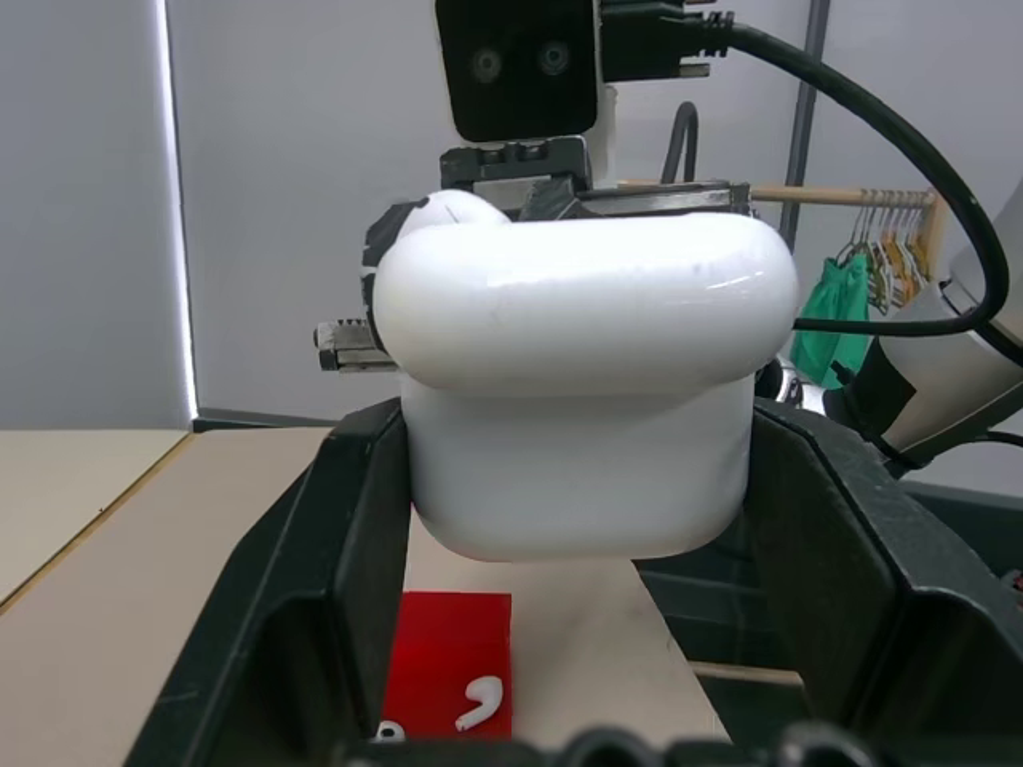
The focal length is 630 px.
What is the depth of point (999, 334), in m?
0.277
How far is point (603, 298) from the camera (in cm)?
6.9
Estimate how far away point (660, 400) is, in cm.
8.2
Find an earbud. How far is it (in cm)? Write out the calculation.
Position in the image: (485, 691)
Edges: (474, 726), (489, 677)
Apparent span = √((489 − 474)² + (726 − 677)²) = 51 px
True span ≈ 2.4 cm
Depth = focal length × true span ÷ apparent span = 630 × 2.4 ÷ 51 = 29.6 cm
